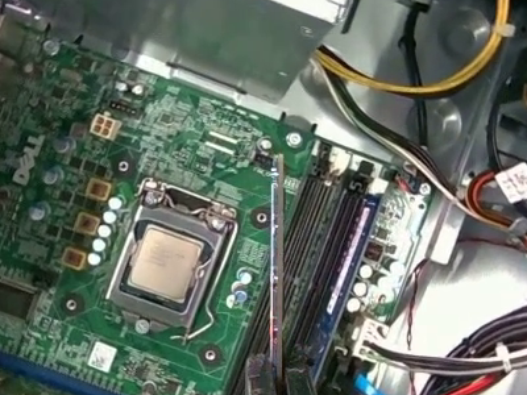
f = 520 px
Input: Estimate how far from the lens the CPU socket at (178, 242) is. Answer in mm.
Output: 260 millimetres.
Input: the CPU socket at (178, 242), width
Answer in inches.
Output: 1.9 inches.
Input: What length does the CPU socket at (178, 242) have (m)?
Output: 0.067 metres.
